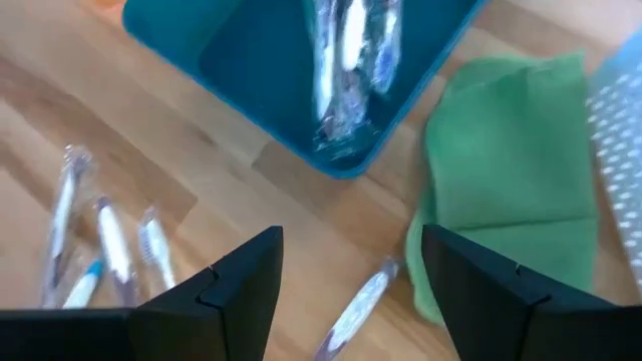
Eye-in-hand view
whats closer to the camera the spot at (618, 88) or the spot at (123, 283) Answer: spot at (618, 88)
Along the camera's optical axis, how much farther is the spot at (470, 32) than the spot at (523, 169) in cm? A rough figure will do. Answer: 3
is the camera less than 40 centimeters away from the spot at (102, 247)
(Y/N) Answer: Y
